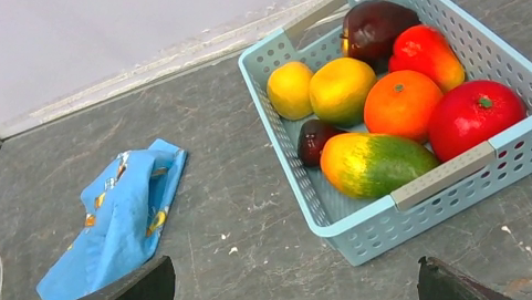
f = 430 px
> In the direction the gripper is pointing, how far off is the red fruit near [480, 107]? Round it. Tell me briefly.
Close to 20 cm.
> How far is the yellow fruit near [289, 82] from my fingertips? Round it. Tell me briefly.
38 cm from the fingertips.
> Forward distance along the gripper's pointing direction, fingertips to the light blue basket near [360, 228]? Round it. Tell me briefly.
12 cm along the approach axis.
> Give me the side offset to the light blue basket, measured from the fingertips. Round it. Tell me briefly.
From here, 5 cm to the right.
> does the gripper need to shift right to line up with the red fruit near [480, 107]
Yes
